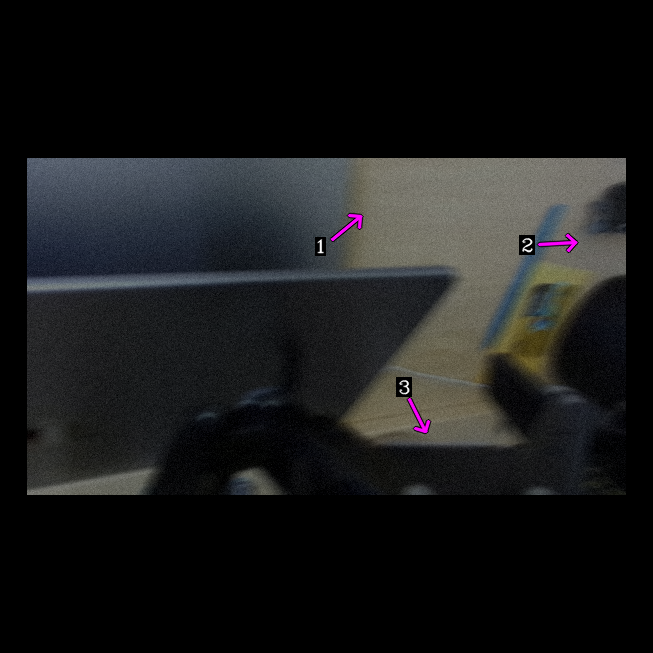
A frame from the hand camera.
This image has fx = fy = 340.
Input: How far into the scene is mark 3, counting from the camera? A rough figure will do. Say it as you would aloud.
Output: thirty-seven centimetres
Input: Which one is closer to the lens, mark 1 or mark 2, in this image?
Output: mark 1
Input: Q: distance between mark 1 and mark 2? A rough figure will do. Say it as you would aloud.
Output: twenty-two centimetres
